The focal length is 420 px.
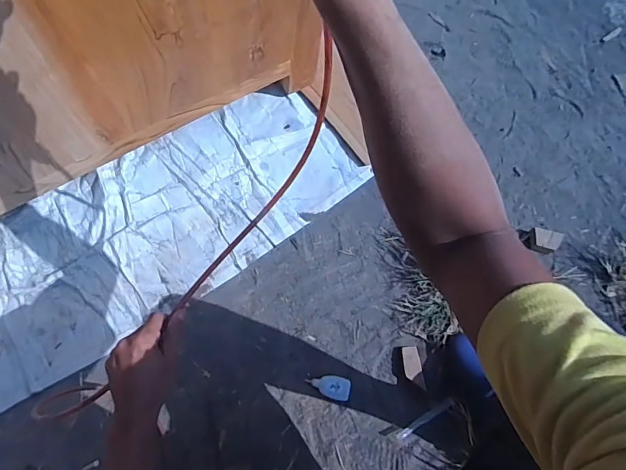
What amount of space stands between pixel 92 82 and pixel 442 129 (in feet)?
2.096

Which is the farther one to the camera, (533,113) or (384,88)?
(533,113)

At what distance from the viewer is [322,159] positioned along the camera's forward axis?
1.056 meters

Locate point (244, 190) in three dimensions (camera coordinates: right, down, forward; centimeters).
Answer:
(-16.8, -10.7, 100.9)

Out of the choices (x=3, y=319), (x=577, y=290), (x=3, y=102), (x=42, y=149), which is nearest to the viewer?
(x=3, y=102)

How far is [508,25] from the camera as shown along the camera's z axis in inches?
49.09

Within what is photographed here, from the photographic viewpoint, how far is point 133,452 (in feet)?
1.517

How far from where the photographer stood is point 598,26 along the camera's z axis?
126.0 cm

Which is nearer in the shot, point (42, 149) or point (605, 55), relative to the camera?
point (42, 149)

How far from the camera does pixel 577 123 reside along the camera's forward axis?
45.22 inches

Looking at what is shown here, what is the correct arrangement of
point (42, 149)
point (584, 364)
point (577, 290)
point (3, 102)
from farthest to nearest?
1. point (577, 290)
2. point (42, 149)
3. point (3, 102)
4. point (584, 364)

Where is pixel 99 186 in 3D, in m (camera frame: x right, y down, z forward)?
(-0.504, -0.115, 0.955)

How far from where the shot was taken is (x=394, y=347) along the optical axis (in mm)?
906

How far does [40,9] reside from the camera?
0.563 meters

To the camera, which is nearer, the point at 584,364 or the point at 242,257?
the point at 584,364

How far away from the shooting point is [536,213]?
3.436 ft

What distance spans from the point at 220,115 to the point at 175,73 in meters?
0.262

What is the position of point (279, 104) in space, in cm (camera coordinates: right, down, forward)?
(-8.9, -33.9, 109.2)

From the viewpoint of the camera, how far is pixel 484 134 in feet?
3.651

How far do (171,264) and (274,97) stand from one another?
50.6cm

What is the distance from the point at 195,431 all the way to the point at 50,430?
0.927 feet

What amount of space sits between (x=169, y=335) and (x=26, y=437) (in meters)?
0.513

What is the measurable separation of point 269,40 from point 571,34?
0.917m
